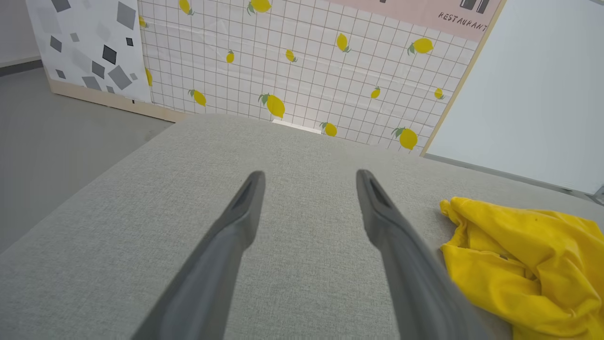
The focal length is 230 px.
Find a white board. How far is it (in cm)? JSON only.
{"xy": [523, 126], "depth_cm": 105.2}
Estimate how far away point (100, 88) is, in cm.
99.9
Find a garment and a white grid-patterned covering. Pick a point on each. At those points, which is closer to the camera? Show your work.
Garment: at (523, 254), depth: about 21.8 cm
White grid-patterned covering: at (323, 85), depth: about 90.2 cm
Depths: 21.8 < 90.2
Closer to the camera: garment
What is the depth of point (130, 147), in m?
0.862
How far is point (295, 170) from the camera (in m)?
0.345
